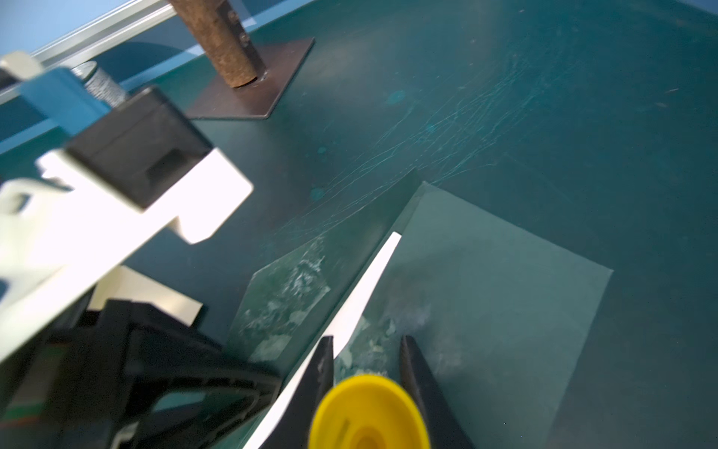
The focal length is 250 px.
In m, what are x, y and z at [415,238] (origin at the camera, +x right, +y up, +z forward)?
(0.040, -0.019, 0.179)

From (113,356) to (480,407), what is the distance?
0.15 metres

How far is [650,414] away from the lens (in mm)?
110

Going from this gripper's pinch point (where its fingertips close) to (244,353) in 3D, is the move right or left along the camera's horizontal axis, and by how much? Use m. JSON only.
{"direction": "left", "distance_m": 0.069}

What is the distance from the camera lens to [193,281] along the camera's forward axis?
20.9cm

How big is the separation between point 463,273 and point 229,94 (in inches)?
14.39

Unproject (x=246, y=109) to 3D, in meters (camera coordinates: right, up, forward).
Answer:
(-0.143, 0.119, 0.318)

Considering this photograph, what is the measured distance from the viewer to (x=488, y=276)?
0.15 metres

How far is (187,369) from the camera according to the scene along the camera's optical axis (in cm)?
10.7

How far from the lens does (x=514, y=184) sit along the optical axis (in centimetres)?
18.0

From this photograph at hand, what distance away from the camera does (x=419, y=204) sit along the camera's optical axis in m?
0.19

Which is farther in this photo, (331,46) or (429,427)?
(331,46)

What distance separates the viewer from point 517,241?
0.16 m

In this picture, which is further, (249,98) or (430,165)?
(249,98)

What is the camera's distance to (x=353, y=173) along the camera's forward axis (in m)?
0.22

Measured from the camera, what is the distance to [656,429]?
0.11 meters

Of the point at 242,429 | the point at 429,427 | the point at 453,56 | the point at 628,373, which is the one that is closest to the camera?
the point at 429,427

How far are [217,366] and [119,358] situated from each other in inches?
1.92

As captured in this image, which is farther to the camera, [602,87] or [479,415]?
[602,87]

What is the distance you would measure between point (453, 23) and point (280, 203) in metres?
0.28

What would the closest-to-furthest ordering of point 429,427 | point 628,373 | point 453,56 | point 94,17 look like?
point 429,427
point 628,373
point 453,56
point 94,17

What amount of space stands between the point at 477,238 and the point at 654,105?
16.4 cm

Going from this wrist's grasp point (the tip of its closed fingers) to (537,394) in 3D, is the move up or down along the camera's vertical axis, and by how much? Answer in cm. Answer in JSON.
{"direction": "down", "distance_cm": 3.3}

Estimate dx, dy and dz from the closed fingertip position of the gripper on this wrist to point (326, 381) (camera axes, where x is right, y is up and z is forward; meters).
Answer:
(-0.016, -0.003, -0.010)

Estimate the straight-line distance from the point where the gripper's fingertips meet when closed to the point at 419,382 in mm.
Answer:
24

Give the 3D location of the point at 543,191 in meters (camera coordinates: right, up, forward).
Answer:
(0.127, 0.012, 0.172)

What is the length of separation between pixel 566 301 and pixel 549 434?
60 mm
